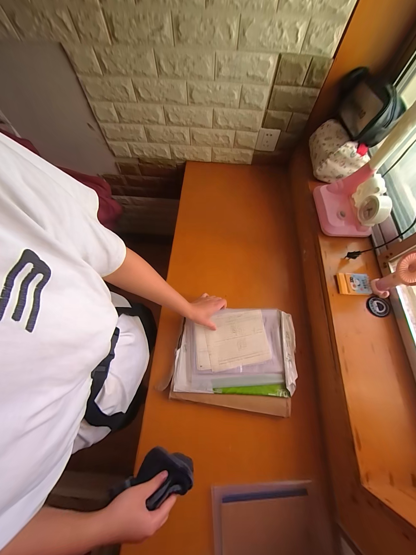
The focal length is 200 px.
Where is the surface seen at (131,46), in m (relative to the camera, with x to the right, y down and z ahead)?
(-0.245, -0.740, 0.638)

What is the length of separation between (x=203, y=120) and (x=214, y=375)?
37.24 inches

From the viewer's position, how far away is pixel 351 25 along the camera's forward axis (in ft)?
1.834

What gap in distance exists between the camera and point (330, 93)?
0.692 metres

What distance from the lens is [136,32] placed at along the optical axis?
0.601m

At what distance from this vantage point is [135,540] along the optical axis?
12.57 inches

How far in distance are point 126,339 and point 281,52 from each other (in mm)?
940

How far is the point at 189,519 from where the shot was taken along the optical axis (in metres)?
0.513

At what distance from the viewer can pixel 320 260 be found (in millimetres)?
624

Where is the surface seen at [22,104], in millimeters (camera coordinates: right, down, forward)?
(-776, -722, 830)

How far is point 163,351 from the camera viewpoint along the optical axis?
0.648 meters

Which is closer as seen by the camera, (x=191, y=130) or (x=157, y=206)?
(x=191, y=130)

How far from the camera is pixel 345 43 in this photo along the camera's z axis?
590mm

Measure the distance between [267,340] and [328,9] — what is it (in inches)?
36.40

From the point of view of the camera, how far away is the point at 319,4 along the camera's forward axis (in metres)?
0.532

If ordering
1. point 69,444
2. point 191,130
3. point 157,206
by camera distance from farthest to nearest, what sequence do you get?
point 157,206, point 191,130, point 69,444

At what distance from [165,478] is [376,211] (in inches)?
31.99

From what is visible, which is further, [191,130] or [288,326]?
[191,130]

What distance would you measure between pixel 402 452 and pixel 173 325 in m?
0.620

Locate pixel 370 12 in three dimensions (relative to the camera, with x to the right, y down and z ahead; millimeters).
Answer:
(439, -713, 536)

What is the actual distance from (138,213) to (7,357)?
1332mm

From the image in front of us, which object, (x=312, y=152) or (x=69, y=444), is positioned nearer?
(x=69, y=444)

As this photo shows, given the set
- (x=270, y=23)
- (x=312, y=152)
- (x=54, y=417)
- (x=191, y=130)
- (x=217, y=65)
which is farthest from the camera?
(x=191, y=130)
